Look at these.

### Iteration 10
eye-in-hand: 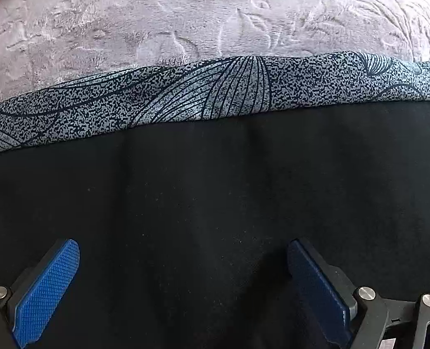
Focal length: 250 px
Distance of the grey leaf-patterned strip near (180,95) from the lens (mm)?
~123 mm

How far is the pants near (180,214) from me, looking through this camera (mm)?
~114 mm

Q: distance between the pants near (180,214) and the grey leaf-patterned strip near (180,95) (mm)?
~59 mm

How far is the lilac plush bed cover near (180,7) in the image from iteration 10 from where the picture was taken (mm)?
~137 mm


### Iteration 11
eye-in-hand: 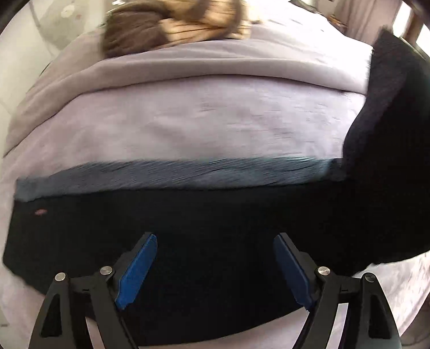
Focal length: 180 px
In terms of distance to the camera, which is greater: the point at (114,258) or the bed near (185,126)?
the bed near (185,126)

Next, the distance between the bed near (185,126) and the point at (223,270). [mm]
~180 mm

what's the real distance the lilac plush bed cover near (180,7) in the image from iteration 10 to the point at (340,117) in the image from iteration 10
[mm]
~118 mm

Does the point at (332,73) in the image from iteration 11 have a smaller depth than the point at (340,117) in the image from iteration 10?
no

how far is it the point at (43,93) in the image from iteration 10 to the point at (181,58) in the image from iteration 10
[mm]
~84 mm

